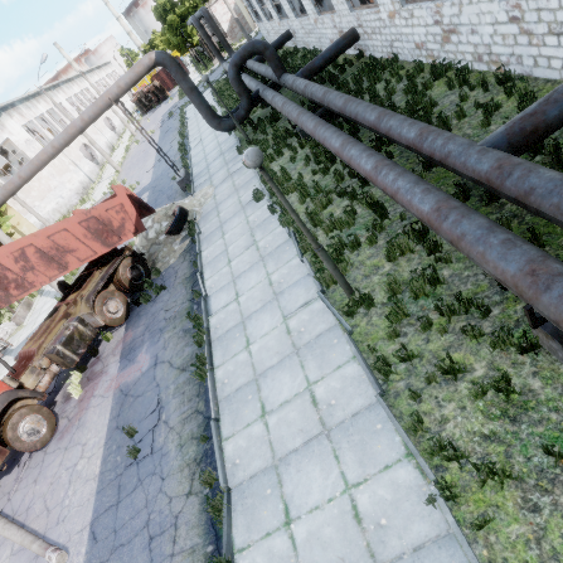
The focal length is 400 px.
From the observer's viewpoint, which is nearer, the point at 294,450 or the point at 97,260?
the point at 294,450

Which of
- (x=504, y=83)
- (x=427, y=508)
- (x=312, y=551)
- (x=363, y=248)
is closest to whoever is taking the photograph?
(x=427, y=508)

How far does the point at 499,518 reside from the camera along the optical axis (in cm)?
425

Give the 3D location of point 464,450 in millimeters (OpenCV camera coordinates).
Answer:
(2260, 2109, 4926)

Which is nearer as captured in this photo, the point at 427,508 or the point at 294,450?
the point at 427,508

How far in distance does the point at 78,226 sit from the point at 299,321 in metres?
8.61

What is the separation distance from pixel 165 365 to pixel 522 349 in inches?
319

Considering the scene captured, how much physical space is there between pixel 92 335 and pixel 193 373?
17.7ft

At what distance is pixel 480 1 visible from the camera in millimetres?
9776

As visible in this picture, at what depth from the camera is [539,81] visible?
9.41 m

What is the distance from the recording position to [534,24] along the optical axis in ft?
28.7

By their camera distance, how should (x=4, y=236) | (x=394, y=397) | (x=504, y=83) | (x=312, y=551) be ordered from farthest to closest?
1. (x=4, y=236)
2. (x=504, y=83)
3. (x=394, y=397)
4. (x=312, y=551)

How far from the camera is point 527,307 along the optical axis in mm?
4626

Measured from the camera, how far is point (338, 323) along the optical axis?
7.76 metres

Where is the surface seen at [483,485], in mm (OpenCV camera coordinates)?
(2290, 2337, 4500)

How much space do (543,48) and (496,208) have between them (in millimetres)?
4139

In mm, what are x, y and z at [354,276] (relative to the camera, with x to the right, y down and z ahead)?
(1506, -73, 8439)

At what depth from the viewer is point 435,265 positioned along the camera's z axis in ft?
24.2

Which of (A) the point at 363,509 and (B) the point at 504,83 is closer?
(A) the point at 363,509

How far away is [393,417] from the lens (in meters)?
5.60

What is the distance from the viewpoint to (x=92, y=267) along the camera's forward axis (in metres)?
14.5

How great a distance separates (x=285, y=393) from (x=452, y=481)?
324 cm

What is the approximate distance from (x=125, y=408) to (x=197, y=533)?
4.71m
